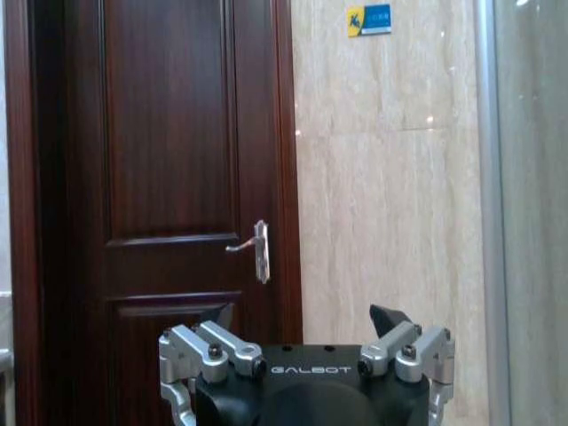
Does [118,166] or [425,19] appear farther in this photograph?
[118,166]

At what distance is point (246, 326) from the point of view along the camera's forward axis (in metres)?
0.900

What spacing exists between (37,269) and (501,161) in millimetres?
1298

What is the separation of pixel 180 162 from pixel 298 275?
472 millimetres

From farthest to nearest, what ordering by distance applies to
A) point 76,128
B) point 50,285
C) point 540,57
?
1. point 76,128
2. point 50,285
3. point 540,57

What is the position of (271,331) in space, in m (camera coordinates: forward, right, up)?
(0.893, -0.045, -0.263)

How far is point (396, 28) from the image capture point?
2.633ft

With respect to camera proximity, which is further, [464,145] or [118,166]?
[118,166]

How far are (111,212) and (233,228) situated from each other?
1.326ft

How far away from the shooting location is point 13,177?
2.721 feet

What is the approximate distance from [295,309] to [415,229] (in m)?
0.365

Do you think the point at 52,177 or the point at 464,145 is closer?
the point at 464,145

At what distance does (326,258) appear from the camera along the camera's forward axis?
0.797 m

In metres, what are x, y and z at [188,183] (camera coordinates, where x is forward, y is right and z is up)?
(0.923, -0.310, 0.084)

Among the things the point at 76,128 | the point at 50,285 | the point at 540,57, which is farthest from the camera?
the point at 76,128

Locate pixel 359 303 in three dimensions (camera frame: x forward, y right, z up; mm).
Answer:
(789, 204, -174)

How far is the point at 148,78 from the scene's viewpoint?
0.940 m

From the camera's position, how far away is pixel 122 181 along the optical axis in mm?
934

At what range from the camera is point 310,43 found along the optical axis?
81.6cm

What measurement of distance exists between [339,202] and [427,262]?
0.267 m

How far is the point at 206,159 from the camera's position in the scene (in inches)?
36.31

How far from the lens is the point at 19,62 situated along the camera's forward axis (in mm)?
835

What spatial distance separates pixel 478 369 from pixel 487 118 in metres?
0.502
